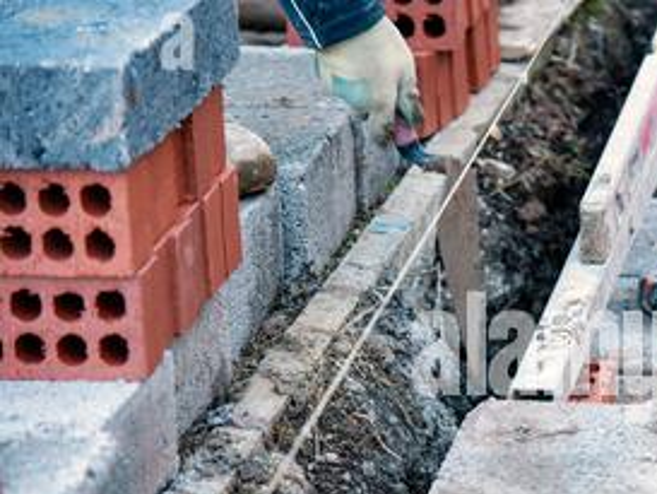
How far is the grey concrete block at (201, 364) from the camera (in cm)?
466.4
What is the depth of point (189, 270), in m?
4.434
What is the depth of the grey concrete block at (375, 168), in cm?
578.1
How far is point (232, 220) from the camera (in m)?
4.703
